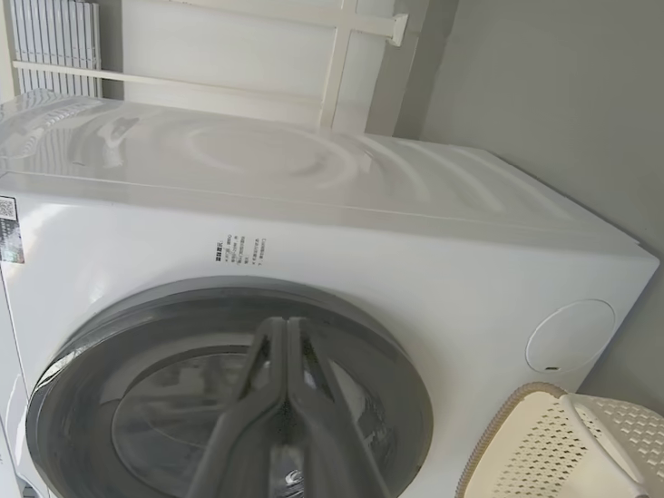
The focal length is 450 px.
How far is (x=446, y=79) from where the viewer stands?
1126 millimetres

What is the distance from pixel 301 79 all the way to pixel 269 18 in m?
0.18

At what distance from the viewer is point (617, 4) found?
2.191 ft

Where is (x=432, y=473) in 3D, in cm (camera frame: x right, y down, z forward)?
(14.2, 31.8, 62.4)

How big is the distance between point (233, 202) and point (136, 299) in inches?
5.24

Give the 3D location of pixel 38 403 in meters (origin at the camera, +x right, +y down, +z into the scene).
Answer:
(-0.301, 0.157, 0.408)

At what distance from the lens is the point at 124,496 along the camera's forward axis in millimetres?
530

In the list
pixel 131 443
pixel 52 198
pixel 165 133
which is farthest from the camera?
pixel 165 133

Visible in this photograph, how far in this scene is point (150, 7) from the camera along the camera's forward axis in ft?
3.89

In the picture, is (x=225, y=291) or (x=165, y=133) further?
(x=165, y=133)

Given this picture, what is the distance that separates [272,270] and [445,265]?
176 mm

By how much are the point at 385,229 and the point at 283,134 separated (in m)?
0.38

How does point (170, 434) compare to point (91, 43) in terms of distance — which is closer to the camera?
point (170, 434)

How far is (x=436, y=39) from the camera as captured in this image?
44.74 inches

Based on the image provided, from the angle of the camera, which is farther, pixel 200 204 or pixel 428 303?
pixel 428 303

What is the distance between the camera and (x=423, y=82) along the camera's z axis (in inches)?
46.29

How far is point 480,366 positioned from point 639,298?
0.20 m

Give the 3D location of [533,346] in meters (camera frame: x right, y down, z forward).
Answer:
(0.233, 0.115, 0.544)

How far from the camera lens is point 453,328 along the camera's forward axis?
510mm

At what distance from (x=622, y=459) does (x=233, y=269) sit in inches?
15.68

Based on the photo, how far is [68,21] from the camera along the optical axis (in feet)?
3.89

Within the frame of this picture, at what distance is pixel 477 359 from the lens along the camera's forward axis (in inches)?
21.18

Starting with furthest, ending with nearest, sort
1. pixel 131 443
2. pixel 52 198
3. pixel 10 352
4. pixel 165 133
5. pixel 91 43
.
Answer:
pixel 91 43 > pixel 165 133 > pixel 131 443 > pixel 10 352 > pixel 52 198
